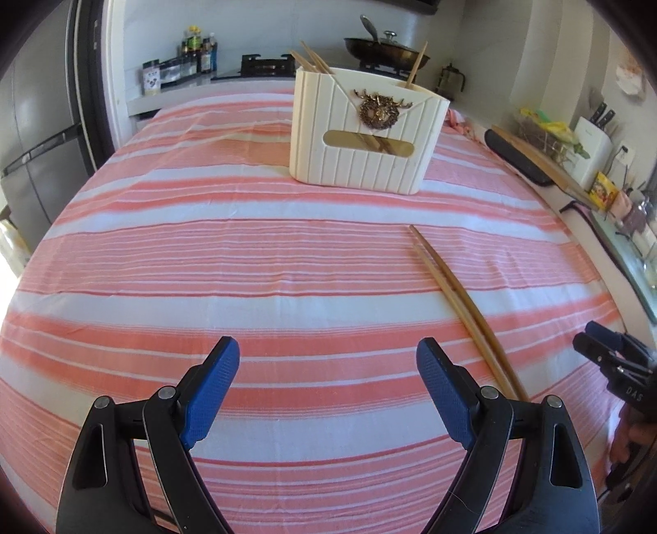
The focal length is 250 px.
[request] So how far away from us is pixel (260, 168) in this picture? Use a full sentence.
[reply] Measured from the camera, pixel (260, 168) is 27.7 cm away.
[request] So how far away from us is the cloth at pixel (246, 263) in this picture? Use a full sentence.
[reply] Measured from the camera, the cloth at pixel (246, 263) is 18.4 cm away.
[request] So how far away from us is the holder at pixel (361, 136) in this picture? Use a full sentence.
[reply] Measured from the camera, the holder at pixel (361, 136) is 22.4 cm away.
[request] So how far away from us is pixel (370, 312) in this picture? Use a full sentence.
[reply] Measured from the camera, pixel (370, 312) is 16.9 cm away.
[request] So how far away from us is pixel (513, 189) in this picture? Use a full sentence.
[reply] Measured from the camera, pixel (513, 189) is 36.7 cm away.
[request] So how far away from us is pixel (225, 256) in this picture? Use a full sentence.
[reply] Measured from the camera, pixel (225, 256) is 18.5 cm away.
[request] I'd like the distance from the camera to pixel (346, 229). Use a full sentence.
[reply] By my estimate, pixel (346, 229) is 22.2 cm from the camera.
